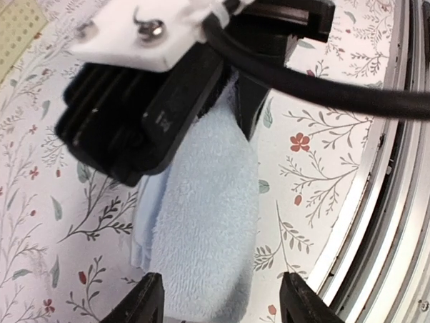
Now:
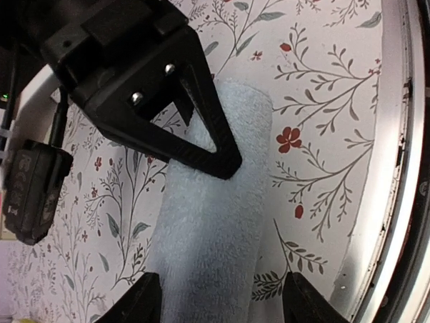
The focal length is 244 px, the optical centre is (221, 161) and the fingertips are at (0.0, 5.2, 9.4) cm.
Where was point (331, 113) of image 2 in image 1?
[334, 135]
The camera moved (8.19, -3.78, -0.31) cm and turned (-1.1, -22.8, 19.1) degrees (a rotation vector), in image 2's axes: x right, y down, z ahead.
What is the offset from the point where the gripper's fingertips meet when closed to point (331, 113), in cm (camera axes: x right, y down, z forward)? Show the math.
In image 1: (334, 135)
Lens distortion: large, but it mostly cancels out here
Without the rotation = (334, 135) rotated by (1.1, 22.8, -19.1) degrees = (463, 54)
Shift in x = 463 - 331 = 132 px
Pixels from centre = 463 - 221 = 242 px
Depth = (focal length · move right - pixels from centre · move ahead) / shift = (244 · 8.19 - 242 · (-0.31)) / 132 = (1998.36 - (-75.02)) / 132 = 2073.38 / 132 = 15.7 cm
Right of the camera ≈ 7.8 cm
Down from the camera ≈ -3.4 cm
From the fingertips = (right, down, depth) - fingertips = (7.8, -3.4, 15.7) - (0.0, 5.2, 9.4) = (7.8, -8.6, 6.3) cm
Would the fingertips close on that exact spot? no
